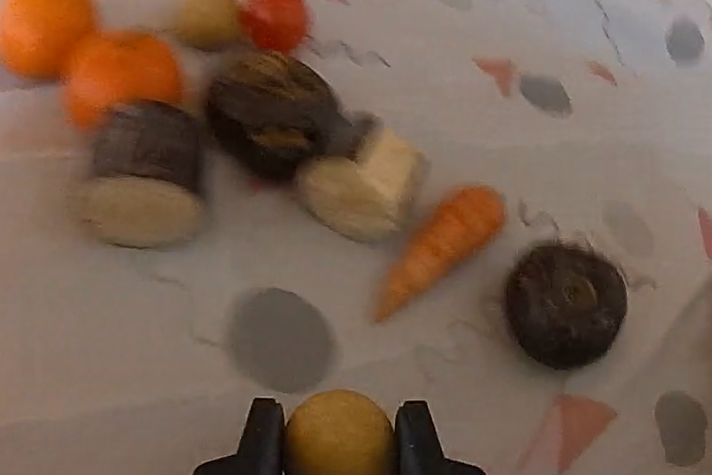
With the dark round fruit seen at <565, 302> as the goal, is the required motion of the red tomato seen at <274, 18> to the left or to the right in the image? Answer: right
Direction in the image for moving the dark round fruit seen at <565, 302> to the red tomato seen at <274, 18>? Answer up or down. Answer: up
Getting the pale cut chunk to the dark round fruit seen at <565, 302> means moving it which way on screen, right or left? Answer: right
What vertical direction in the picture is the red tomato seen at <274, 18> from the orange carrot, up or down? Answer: up
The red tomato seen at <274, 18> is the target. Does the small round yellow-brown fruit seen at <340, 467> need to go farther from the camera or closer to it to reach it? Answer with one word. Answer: farther
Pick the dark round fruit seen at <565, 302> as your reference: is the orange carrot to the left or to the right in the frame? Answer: left
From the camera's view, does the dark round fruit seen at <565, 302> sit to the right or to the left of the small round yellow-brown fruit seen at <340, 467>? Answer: right
